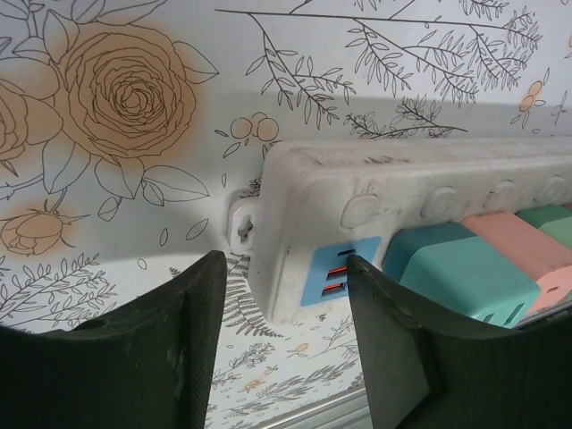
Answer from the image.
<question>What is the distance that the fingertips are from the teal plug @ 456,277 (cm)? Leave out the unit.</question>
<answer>6.6</answer>
